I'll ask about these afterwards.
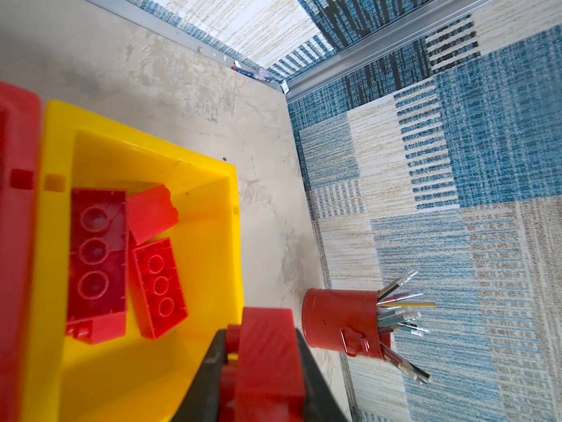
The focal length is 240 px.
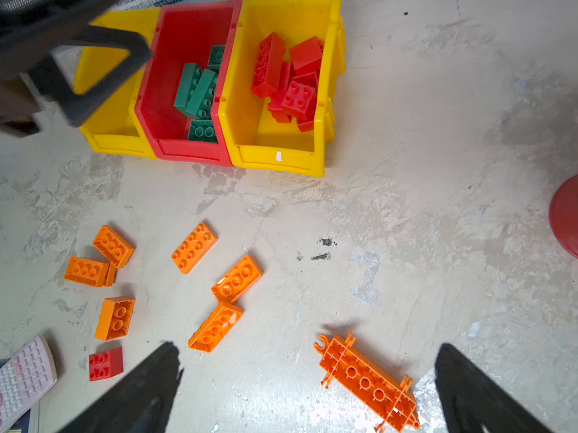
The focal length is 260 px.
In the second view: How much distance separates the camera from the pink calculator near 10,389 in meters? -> 0.407m
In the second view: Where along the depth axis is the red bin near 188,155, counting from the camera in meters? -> 0.362m
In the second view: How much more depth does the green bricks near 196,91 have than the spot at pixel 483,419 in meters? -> 0.305m
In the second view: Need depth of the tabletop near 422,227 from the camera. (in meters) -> 0.287m
